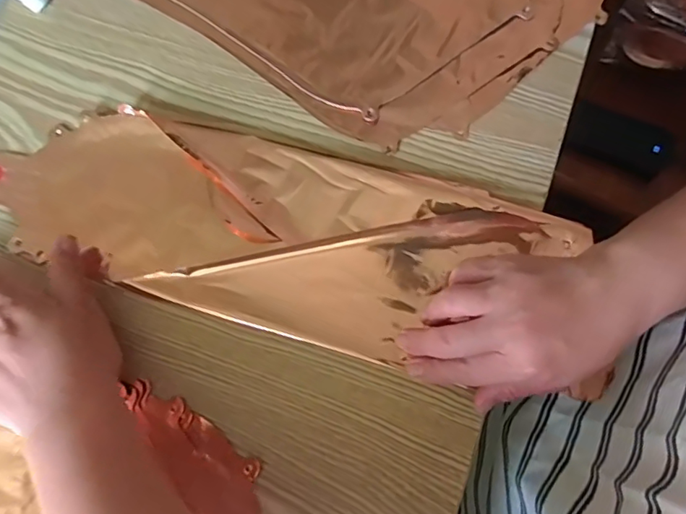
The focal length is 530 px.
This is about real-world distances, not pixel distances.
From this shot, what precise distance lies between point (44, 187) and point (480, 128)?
0.33 m

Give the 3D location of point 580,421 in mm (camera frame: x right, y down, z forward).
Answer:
(162, 112, 348)

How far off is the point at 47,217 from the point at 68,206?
0.65 inches

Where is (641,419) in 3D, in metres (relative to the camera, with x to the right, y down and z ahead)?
(0.174, 0.095, 0.295)

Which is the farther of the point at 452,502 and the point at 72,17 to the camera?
the point at 72,17

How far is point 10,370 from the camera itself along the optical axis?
1.028 feet

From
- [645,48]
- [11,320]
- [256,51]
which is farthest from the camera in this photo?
[645,48]

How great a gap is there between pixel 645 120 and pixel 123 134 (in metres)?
0.69

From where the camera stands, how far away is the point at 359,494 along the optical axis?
1.085 ft

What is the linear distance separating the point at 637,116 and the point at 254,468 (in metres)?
0.70

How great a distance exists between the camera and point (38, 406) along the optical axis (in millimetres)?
300

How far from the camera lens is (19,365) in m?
0.31

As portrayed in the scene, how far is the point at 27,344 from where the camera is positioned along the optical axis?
317mm

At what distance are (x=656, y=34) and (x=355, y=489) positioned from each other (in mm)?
707

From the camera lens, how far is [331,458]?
0.34 m

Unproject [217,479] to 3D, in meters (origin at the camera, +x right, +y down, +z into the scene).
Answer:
(-0.078, 0.140, 0.341)

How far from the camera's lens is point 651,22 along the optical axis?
0.68 m

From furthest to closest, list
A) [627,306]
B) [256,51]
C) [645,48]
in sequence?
[645,48], [256,51], [627,306]

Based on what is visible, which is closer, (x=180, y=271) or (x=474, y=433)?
(x=474, y=433)

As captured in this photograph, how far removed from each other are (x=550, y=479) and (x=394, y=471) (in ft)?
0.34

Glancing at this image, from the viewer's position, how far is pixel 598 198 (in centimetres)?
71.9

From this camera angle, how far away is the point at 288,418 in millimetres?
348

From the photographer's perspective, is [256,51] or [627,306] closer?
[627,306]
